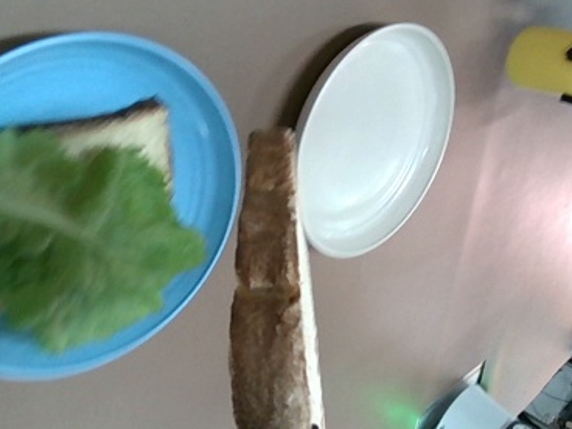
The crinkled green lettuce leaf @ [64, 233] is how far from the camera? Report lengths in centimetres. Just the number.
31.7
Quick check: how far is the crinkled green lettuce leaf @ [64, 233] from pixel [491, 198]? Report lengths in centimetres. Just the number.
58.9
Judging by depth only, is pixel [209, 336] nearer to the viewer than pixel [185, 156]?
nope
Between pixel [167, 179] and pixel [341, 24], what's closest to the camera?
pixel [167, 179]
